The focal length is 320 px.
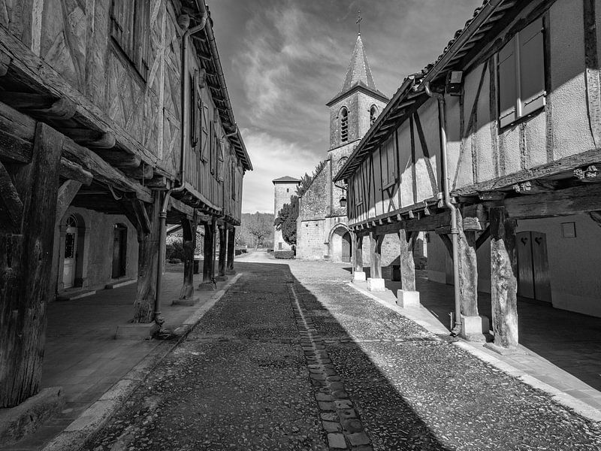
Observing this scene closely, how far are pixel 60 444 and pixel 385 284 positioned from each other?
1158cm

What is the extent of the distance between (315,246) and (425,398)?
23885mm

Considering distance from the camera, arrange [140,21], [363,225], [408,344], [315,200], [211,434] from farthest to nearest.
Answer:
1. [315,200]
2. [363,225]
3. [408,344]
4. [140,21]
5. [211,434]

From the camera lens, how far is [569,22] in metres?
3.42

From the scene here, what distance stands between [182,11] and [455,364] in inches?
288

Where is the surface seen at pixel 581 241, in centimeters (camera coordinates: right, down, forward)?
(599, 34, 685)

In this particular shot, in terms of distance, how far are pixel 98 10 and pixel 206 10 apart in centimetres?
306

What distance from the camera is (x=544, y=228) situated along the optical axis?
25.5 ft

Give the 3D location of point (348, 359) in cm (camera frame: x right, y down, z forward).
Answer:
(67, 184, 442)

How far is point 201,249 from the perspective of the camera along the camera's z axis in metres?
32.5

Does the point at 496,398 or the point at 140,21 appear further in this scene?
the point at 140,21

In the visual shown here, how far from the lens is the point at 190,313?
7.14m

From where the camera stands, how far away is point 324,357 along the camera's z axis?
4.51 metres

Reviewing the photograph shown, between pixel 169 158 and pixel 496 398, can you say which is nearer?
pixel 496 398

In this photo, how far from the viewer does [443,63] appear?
16.9 ft

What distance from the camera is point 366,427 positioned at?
2.78 metres

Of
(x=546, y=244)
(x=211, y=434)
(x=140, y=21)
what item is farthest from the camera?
(x=546, y=244)

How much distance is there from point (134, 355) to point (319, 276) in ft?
37.8

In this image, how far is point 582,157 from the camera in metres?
3.15

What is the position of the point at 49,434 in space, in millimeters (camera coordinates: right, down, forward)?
(-1937, 1613, 2480)

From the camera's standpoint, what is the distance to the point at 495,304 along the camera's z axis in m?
4.75

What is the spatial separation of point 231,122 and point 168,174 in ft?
19.3
